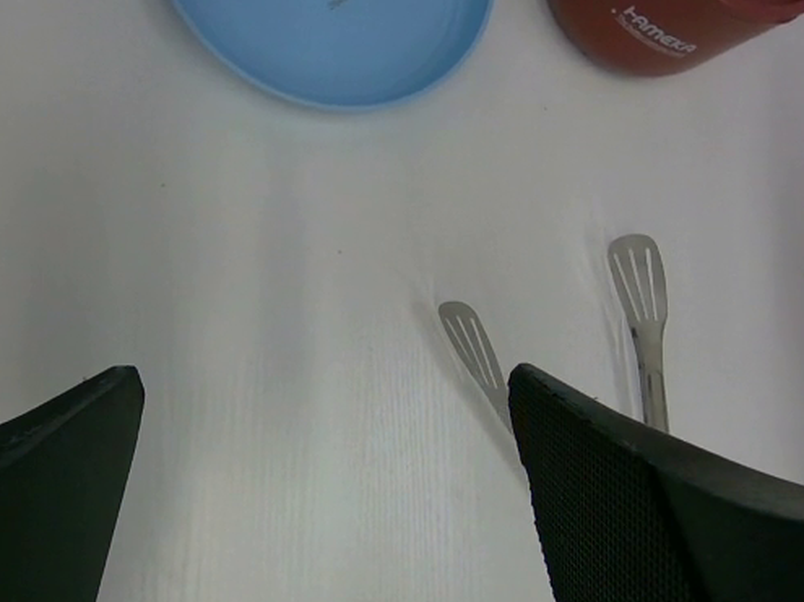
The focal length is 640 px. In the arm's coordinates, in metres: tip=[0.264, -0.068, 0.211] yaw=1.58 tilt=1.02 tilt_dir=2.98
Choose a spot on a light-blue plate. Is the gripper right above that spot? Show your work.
Light-blue plate: pixel (337, 7)
Going straight down, the gripper lands at: (227, 382)
Gap right in the image ≈ 0.058 m
Gap up in the image ≈ 0.215 m
Image right, in the arm's axes = (cos(yaw), sin(yaw)) = (cos(1.58), sin(1.58)) = (-0.009, 1.000)
Image up, in the arm's axes = (-sin(yaw), cos(yaw)) = (-1.000, -0.009)
Move = gap right * image right + gap up * image up = 0.058 * (-0.009, 1.000) + 0.215 * (-1.000, -0.009) = (-0.216, 0.056) m
New position = tip + move = (0.264, -0.068) + (-0.216, 0.056) = (0.048, -0.012) m
Length of the move = sqrt((-0.216)^2 + 0.056^2) = 0.223 m
Lined up (within 0.02 m)? 0.223 >= 0.02, so no
